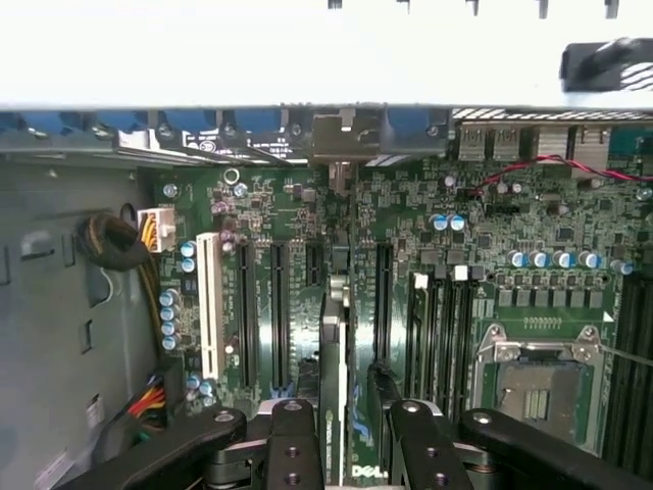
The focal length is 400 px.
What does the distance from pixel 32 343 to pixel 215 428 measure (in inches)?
4.28

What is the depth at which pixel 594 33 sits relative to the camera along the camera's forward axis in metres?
0.077

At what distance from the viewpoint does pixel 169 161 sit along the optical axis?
0.191m

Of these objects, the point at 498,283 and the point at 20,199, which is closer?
the point at 20,199

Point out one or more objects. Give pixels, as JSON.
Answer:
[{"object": "gpu", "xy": [342, 409]}]

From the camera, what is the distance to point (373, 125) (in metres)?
0.117

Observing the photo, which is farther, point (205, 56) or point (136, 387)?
point (136, 387)

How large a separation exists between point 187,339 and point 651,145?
0.943ft

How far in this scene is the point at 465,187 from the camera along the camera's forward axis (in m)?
0.226

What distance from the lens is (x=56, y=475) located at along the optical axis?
169 millimetres

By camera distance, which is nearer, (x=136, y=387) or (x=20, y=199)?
(x=20, y=199)

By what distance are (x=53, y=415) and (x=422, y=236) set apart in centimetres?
19.9

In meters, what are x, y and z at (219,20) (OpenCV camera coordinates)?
(-0.021, -0.045, 0.079)

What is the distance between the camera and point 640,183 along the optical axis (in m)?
0.224

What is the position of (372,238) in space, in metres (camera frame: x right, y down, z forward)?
(0.027, -0.007, 0.234)

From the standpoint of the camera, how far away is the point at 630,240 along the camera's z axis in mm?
228

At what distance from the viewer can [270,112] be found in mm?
108

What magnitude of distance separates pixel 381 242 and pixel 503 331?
0.091m
